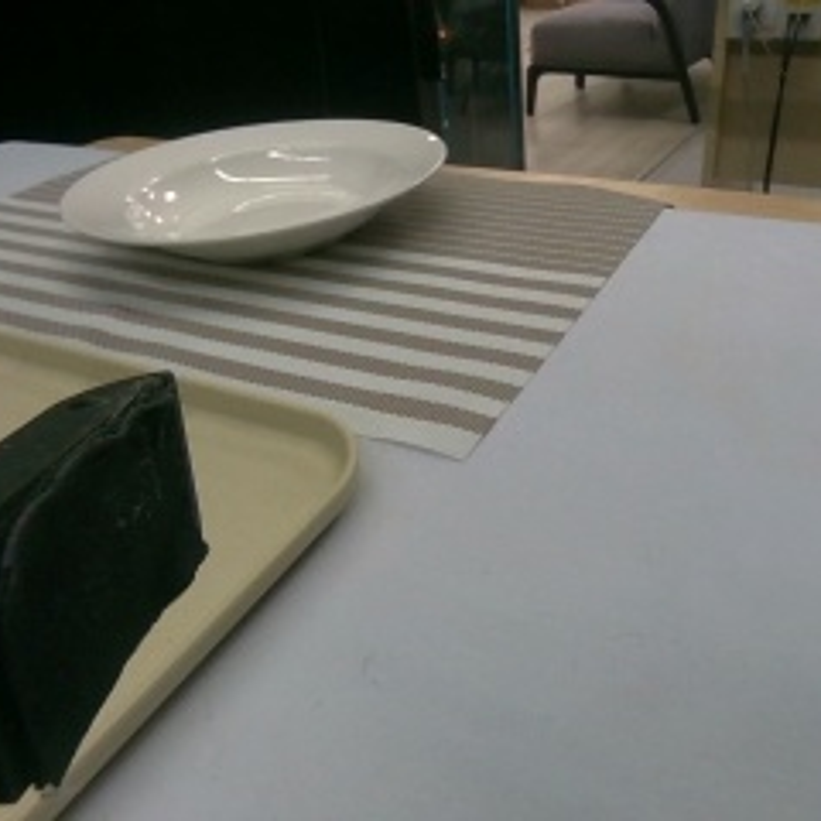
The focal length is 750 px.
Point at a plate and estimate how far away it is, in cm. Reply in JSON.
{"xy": [251, 193], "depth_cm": 47.3}
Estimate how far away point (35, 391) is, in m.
0.30
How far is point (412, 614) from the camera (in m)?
0.20
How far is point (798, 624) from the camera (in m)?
0.19
